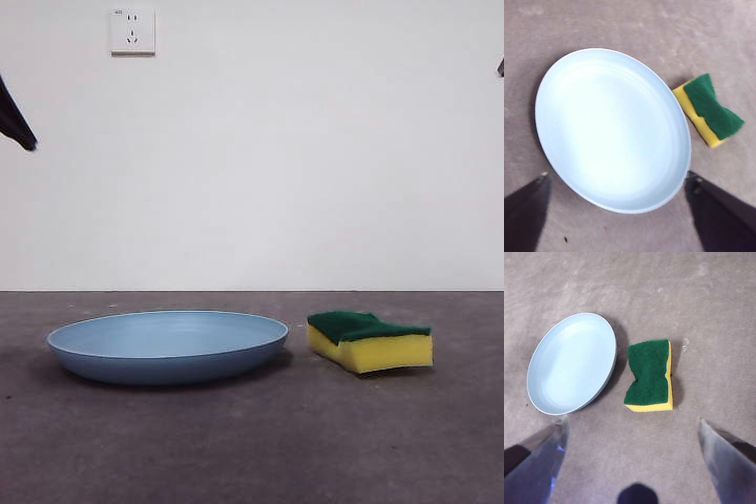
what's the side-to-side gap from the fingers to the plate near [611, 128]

Left 0.9 cm

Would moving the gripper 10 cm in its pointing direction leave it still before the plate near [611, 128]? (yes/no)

Yes

